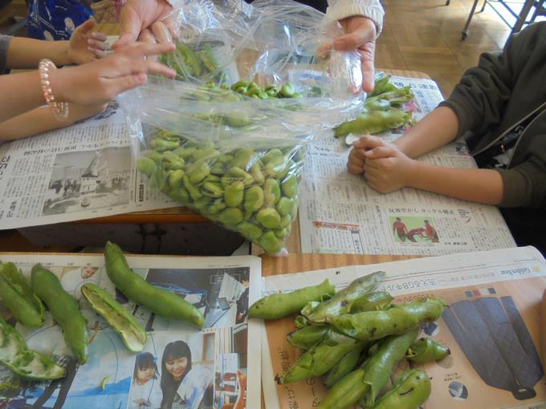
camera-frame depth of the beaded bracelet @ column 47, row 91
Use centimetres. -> 68.0
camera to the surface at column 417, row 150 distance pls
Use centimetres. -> 87.7
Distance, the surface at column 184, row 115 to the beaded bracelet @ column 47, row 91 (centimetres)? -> 19.1
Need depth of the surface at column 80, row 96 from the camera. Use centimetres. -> 67.1
